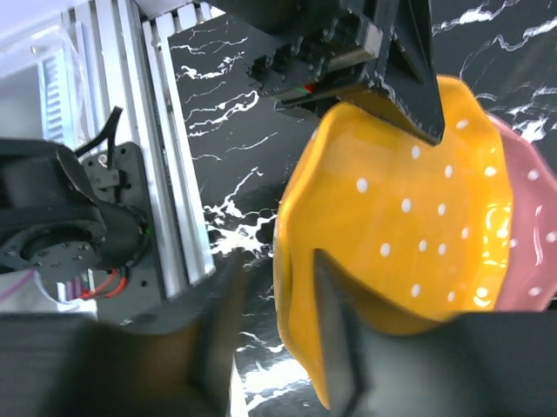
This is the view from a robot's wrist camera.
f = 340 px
In this photo, of the spot at pixel (219, 347) and the spot at pixel (419, 188), the more distant one is the spot at pixel (419, 188).
The scene depth at the spot at pixel (420, 179) is 8 inches.
The spot at pixel (63, 76) is at a depth of 16 inches.
The spot at pixel (125, 321) sits 12 inches from the camera.
Of the spot at pixel (135, 98) and the spot at pixel (305, 72), the one with the larger depth is the spot at pixel (135, 98).
Going straight from the spot at pixel (420, 179) to the spot at pixel (305, 72) covers 4 inches.
